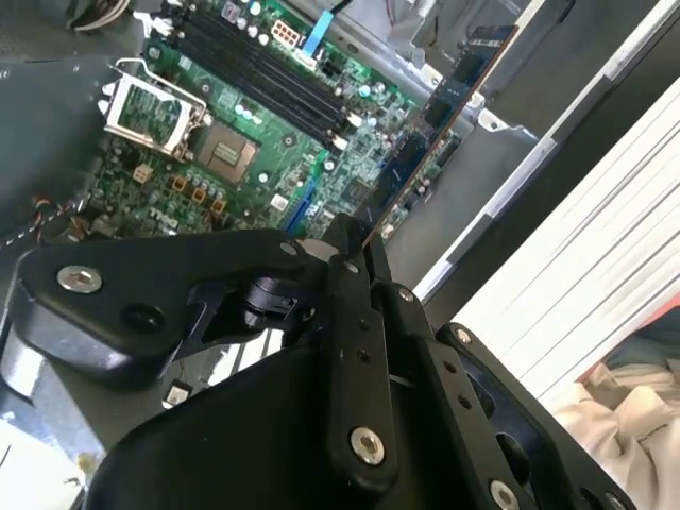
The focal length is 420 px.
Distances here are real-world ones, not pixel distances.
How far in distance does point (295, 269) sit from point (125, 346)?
48 millimetres

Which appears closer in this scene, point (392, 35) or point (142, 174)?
point (392, 35)

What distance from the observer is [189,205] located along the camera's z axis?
1.226 ft

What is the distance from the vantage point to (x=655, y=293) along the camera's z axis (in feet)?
1.469

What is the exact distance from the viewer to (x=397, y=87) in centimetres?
33.0

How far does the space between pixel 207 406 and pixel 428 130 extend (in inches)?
4.39

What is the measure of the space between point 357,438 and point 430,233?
266mm

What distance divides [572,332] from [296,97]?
39.1 centimetres

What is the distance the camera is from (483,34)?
0.457 ft

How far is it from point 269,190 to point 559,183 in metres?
0.237

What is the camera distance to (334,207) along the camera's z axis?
37.4 cm

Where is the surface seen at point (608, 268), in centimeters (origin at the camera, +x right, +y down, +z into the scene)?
(27.7, 1.4, 42.9)

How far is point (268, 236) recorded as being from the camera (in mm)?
112

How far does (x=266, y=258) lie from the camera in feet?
0.337

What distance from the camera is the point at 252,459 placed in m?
0.061

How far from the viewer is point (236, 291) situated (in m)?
0.102

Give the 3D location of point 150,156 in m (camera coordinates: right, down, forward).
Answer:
(-0.160, -0.083, 0.354)

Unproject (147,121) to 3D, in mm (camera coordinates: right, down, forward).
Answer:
(-157, -108, 341)

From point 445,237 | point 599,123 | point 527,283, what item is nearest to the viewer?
point 599,123

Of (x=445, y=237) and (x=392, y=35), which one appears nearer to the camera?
(x=445, y=237)

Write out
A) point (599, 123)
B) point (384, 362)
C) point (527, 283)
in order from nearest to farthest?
point (384, 362), point (599, 123), point (527, 283)

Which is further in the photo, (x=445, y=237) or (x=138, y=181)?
(x=138, y=181)
